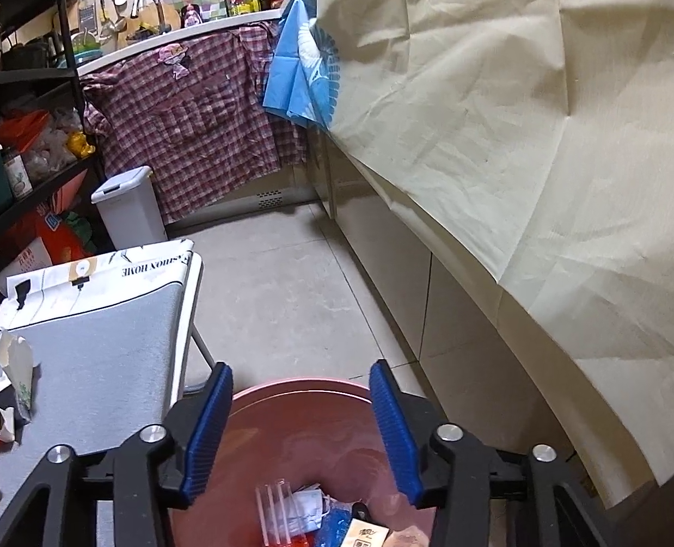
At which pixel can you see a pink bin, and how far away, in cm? 295,389, 32 cm
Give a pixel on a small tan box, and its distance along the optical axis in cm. 363,545, 33 cm
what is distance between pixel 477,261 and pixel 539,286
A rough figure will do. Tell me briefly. Looks like 6 cm.
